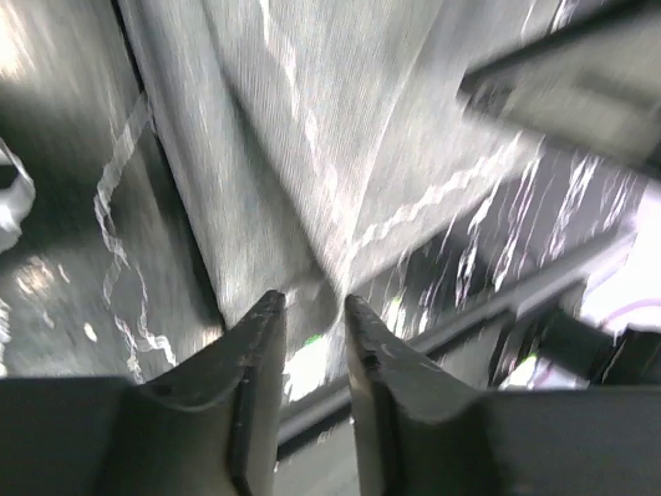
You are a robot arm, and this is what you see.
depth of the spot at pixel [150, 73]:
14.2 centimetres
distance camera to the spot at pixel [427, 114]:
23.7 centimetres
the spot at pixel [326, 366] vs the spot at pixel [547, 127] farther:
the spot at pixel [326, 366]
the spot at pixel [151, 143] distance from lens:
15.1 centimetres
